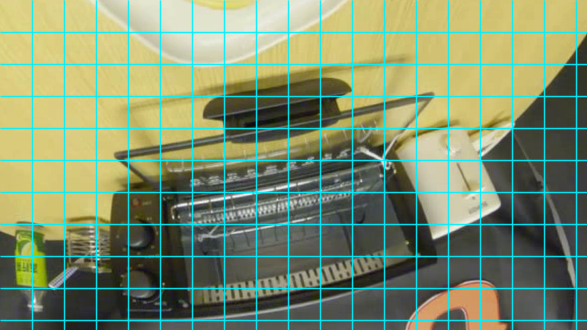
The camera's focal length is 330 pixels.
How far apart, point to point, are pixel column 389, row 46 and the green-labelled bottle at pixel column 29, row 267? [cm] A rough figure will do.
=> 63 centimeters.
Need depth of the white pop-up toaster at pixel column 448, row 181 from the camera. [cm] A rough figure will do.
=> 39 centimeters.
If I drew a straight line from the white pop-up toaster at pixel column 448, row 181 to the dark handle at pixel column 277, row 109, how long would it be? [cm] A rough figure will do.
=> 28 centimeters.
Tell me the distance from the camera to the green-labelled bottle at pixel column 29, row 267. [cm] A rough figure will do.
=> 40 centimeters.
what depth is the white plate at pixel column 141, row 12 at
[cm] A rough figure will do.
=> 14 centimeters.
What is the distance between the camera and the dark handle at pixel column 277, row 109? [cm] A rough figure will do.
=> 24 centimeters.
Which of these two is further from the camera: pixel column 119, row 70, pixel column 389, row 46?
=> Pixel column 389, row 46.
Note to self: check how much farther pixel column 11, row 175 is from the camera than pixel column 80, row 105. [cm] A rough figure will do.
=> 7 centimeters.
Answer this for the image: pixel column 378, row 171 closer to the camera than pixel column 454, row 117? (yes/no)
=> Yes.
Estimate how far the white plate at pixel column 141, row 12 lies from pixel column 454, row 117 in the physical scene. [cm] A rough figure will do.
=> 43 centimeters.
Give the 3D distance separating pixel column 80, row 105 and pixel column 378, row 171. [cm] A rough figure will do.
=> 31 centimeters.
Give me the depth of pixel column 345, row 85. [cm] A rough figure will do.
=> 24 centimeters.
